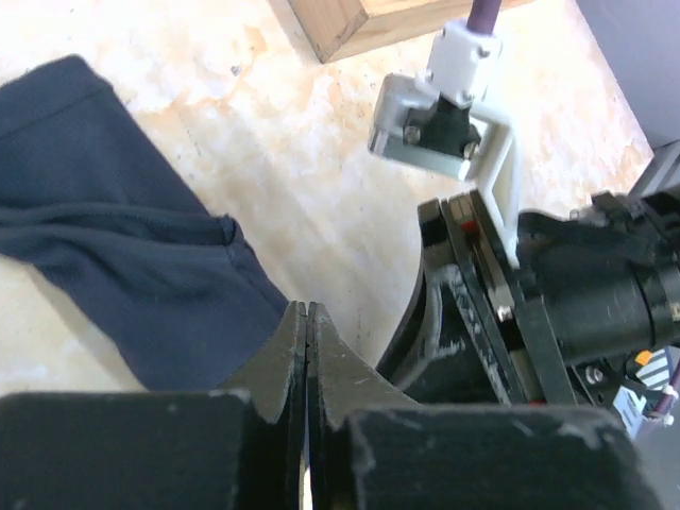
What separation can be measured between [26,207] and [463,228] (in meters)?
0.167

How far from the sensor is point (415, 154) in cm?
15.7

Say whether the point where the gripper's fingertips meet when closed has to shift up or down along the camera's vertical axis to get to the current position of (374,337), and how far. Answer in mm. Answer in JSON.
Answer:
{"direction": "down", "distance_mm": 30}

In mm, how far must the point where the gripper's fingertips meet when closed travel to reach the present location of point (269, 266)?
104

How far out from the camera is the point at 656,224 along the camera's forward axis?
176mm

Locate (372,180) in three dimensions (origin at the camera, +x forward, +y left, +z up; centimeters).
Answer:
(30.3, -2.1, 4.9)

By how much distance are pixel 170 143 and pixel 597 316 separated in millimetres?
206

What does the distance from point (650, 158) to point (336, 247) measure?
0.470m

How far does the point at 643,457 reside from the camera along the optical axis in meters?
0.409

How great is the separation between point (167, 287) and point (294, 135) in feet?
0.423

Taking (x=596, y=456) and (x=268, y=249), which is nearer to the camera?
(x=596, y=456)

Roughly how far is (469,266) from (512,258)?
0.61 inches

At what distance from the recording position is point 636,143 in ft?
1.774

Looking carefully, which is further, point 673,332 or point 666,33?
point 666,33

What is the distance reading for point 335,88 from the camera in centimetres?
30.0

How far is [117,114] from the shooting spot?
0.191 metres

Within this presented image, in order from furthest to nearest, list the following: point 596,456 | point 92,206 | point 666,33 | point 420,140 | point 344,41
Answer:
point 666,33, point 344,41, point 92,206, point 420,140, point 596,456

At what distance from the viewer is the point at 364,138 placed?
0.306 m

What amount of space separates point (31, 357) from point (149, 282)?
0.185 ft

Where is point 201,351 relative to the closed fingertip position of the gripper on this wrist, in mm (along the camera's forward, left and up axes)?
(45, 49, -22)

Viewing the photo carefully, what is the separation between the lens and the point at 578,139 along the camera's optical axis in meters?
0.467

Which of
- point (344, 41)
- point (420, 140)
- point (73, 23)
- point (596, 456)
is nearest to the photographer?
point (596, 456)

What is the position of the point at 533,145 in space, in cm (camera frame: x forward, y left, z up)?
(42.1, -17.2, 9.8)

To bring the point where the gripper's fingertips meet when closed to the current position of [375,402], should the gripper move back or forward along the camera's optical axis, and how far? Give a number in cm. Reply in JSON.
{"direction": "back", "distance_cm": 7.4}

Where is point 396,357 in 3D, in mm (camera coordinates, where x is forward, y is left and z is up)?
(227, -27, -50)

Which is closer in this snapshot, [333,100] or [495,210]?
[495,210]

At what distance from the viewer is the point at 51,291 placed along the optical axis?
18.7 cm
